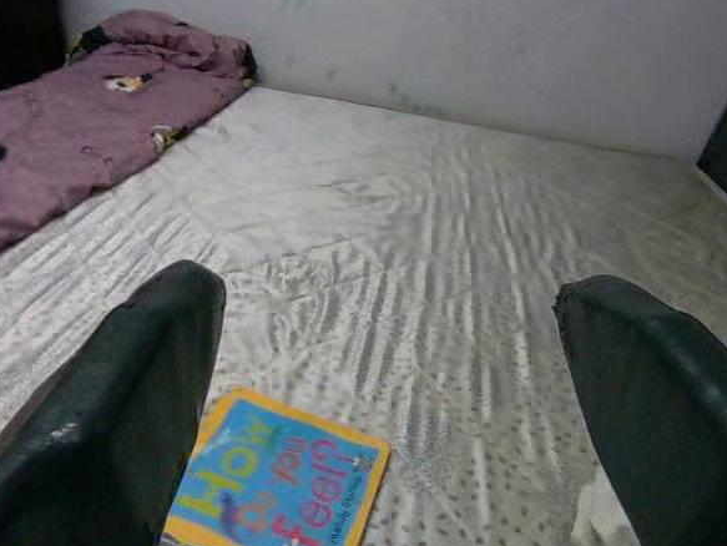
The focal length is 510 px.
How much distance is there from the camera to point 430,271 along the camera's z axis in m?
0.768

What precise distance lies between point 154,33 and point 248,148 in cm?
53.6

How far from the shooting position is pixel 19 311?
1.943ft

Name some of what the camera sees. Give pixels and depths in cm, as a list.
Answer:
- book [277,489]: 44.9 cm

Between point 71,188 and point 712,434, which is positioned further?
point 71,188

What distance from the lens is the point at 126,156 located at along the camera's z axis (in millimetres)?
902

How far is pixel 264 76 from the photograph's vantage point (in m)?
1.390

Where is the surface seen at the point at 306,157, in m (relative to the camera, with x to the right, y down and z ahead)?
(-0.119, -0.237, 1.045)

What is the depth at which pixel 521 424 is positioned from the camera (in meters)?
0.555

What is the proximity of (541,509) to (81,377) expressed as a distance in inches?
19.81

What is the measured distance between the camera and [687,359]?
0.227 ft

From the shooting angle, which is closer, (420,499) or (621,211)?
(420,499)

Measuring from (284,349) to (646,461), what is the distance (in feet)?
1.771

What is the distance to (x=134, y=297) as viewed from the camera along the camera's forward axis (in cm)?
7.9

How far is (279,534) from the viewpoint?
41.8 cm

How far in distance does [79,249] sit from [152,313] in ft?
2.389

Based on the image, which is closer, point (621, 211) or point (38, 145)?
point (38, 145)

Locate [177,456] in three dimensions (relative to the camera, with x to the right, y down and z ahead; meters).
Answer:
(-0.029, 0.029, 0.080)
